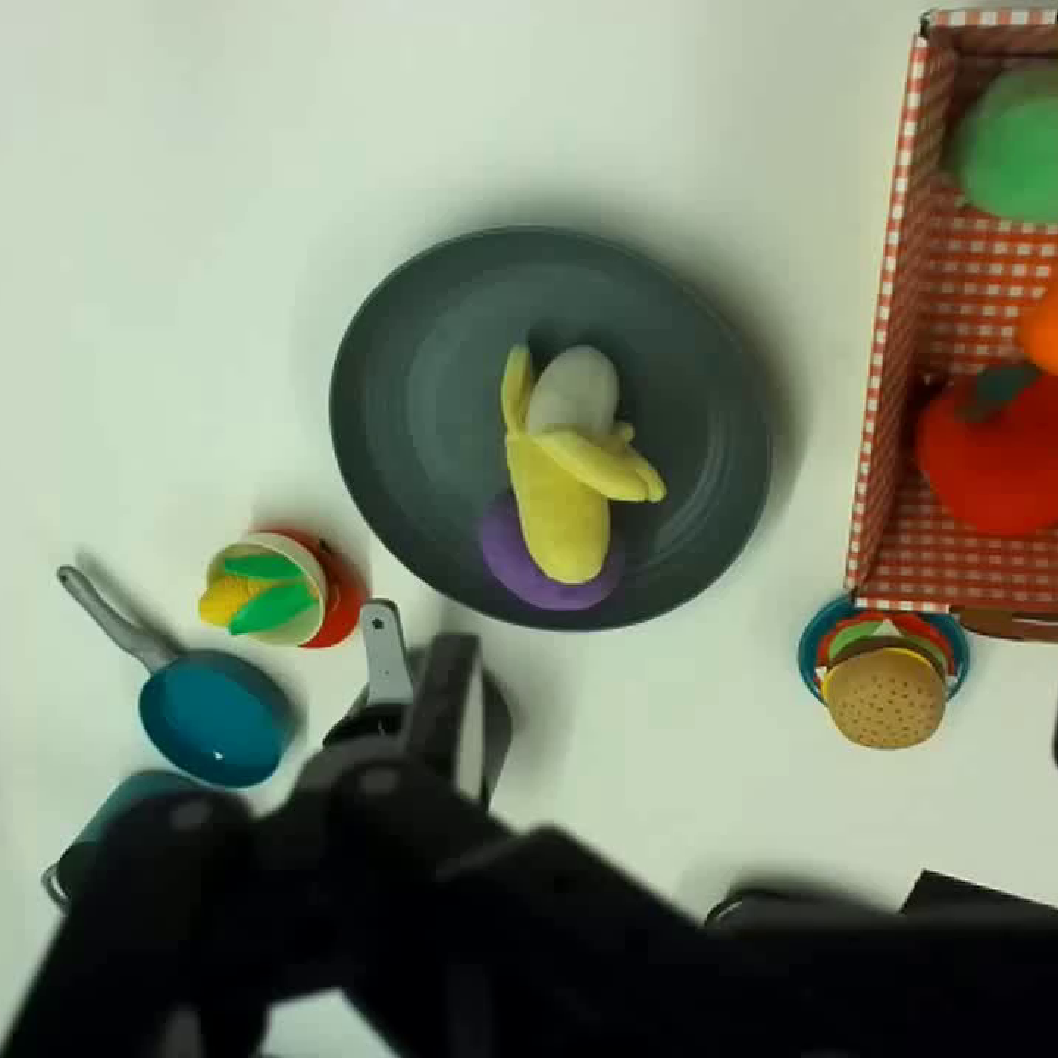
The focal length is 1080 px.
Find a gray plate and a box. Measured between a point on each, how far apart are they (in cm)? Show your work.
Gray plate: pixel (422, 331), depth: about 61.5 cm
Box: pixel (891, 315), depth: about 46.5 cm
Gap in the image plane: about 22.2 cm
Depth gap = 61.5 - 46.5 = 15.0 cm
Distance = sqrt(gap in the image plane^2 + depth gap^2) = sqrt(22.2^2 + 15.0^2) = 26.8 cm
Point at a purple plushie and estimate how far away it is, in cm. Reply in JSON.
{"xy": [523, 573], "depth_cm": 61.2}
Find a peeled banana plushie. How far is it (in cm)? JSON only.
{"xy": [562, 492], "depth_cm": 56.1}
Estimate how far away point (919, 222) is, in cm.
47.8
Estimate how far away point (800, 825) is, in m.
0.774
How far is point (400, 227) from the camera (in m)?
0.595
